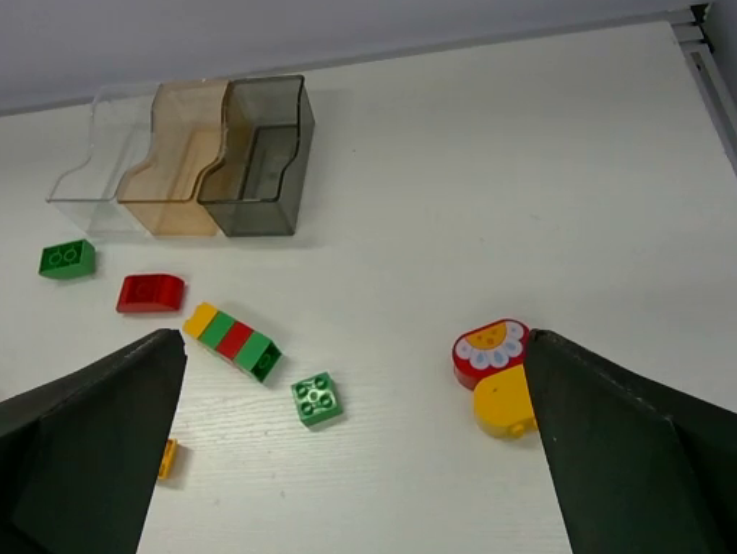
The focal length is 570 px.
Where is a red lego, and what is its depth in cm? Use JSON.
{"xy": [145, 292], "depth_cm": 53.1}
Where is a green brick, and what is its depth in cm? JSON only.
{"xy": [68, 261], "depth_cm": 56.7}
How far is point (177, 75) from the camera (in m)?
0.725
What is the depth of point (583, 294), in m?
0.470
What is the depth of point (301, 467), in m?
0.443
